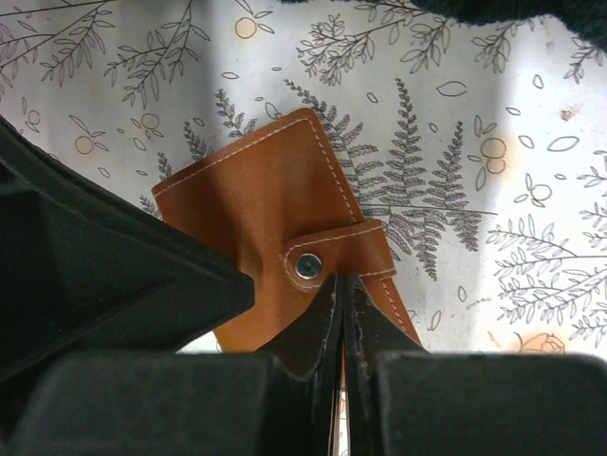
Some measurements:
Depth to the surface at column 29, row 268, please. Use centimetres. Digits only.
10.2
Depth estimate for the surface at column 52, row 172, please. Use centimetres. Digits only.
9.4
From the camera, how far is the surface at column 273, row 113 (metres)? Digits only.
0.166
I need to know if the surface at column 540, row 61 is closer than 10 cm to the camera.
Nope
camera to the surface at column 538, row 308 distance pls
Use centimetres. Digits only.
15.1
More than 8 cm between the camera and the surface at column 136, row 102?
Yep
